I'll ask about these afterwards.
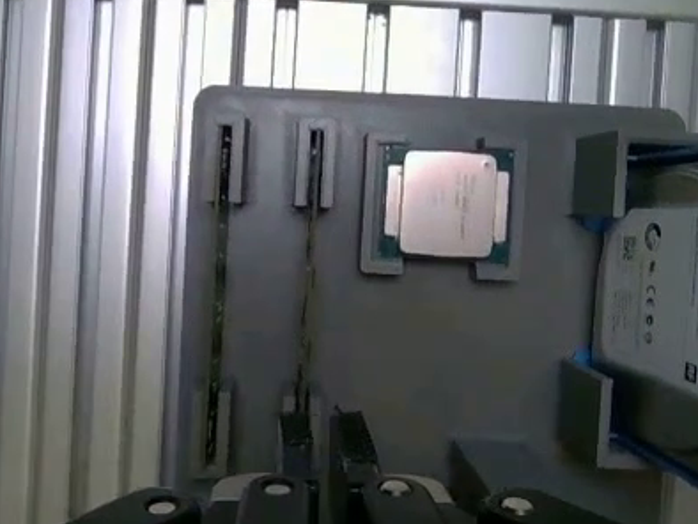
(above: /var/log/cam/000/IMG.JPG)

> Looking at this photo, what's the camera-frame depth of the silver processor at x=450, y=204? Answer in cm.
28.4
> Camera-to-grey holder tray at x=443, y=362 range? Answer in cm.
30.3
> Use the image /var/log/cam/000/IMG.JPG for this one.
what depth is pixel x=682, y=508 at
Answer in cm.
32.8
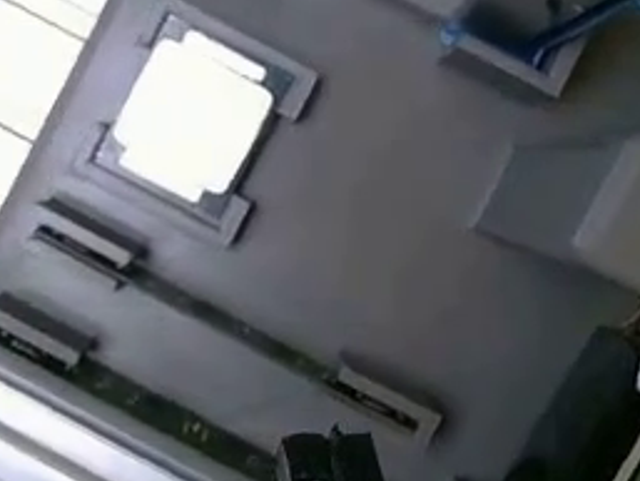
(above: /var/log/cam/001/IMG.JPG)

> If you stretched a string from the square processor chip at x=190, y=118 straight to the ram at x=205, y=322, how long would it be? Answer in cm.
6.6
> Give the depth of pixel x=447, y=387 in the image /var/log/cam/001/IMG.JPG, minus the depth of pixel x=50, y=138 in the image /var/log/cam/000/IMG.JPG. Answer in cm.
4.6
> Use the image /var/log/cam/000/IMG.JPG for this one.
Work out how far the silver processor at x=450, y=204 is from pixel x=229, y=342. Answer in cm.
10.7
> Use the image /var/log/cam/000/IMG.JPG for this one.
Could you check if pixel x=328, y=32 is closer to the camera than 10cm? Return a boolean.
false
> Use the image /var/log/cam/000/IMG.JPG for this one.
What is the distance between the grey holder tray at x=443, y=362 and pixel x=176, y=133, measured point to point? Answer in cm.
15.0
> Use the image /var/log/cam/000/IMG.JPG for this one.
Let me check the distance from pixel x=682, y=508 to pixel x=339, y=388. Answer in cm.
16.1
